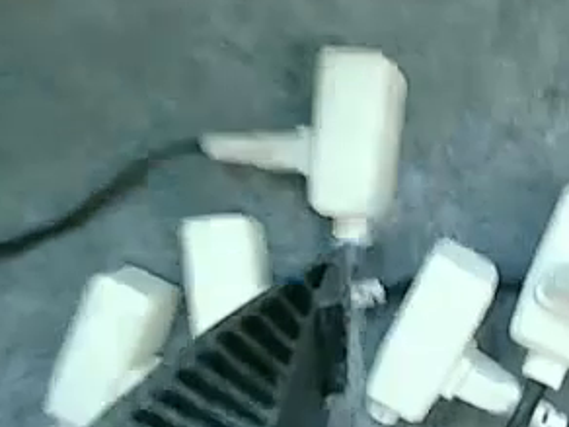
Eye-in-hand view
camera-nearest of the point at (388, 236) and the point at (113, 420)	the point at (113, 420)
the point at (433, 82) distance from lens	27.1 cm
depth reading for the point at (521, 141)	26.4 cm
